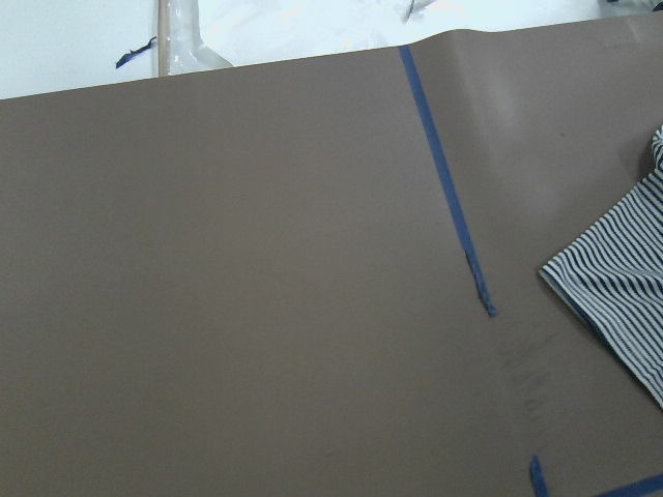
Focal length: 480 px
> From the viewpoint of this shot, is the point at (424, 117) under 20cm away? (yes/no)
No
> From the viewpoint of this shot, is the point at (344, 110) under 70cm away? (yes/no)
Yes
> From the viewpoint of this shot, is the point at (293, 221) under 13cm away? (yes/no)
No
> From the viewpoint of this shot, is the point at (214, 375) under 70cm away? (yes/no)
Yes
